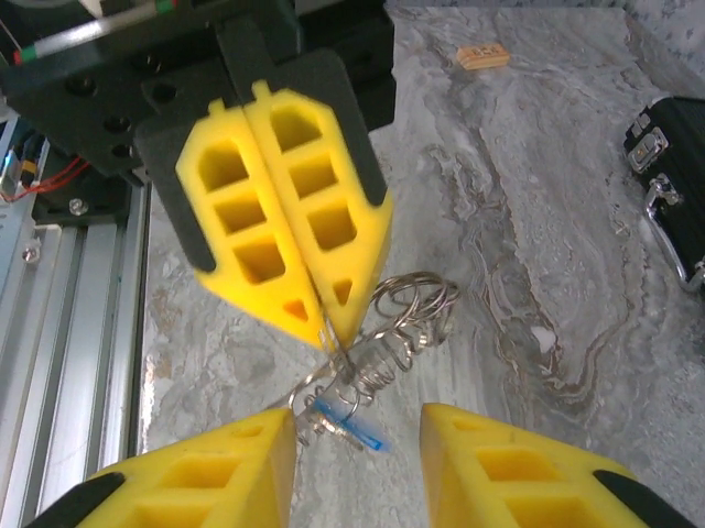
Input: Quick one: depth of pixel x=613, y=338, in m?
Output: 0.335 m
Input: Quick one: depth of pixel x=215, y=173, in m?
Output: 0.104 m
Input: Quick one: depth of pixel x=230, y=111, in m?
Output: 0.100 m
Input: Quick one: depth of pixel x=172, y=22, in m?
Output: 0.101 m
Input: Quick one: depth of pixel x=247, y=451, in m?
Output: 0.071 m
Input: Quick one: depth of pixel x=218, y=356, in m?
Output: 0.295 m
